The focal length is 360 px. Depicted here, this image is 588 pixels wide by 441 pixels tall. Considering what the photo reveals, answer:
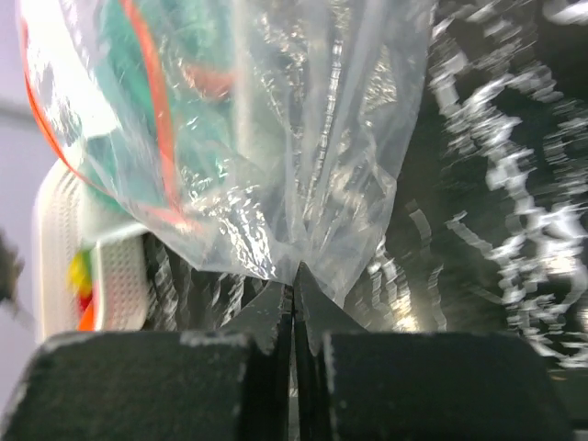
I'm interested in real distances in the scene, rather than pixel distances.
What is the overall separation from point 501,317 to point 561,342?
38 millimetres

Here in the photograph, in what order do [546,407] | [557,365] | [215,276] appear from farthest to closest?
1. [215,276]
2. [557,365]
3. [546,407]

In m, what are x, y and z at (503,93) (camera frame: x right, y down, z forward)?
(0.159, -0.102, 0.276)

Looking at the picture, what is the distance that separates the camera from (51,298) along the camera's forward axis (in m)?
0.636

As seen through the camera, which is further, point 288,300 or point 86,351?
point 288,300

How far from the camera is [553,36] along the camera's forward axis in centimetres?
25.9

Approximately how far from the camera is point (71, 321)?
64.0 cm

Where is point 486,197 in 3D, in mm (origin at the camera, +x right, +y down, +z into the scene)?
(146, -21, 277)

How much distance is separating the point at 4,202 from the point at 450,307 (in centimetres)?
90.8

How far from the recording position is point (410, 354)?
0.033m

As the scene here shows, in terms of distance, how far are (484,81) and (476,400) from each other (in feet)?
1.036

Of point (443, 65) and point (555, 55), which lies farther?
point (443, 65)

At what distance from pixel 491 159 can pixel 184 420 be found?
30.2 cm

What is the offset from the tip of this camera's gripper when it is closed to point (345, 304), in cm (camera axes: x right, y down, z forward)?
(4.8, 5.7, 19.5)

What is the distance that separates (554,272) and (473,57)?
7.06 inches

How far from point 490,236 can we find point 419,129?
110 millimetres

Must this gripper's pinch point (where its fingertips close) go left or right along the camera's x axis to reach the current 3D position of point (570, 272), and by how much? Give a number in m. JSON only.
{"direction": "right", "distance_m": 0.186}

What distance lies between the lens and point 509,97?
0.273 m

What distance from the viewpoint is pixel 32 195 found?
817 millimetres

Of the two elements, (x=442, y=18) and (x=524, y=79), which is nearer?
(x=524, y=79)

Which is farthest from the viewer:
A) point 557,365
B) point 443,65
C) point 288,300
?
point 443,65

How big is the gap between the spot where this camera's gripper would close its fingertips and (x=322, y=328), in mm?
67

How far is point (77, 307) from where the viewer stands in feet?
2.154

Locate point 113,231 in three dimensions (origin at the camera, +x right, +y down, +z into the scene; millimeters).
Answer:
(-222, 8, 431)

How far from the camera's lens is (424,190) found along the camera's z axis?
0.307 meters

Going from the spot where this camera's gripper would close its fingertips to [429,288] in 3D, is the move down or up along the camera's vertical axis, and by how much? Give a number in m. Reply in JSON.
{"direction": "down", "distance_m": 0.033}

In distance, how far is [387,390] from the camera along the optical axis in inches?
1.23
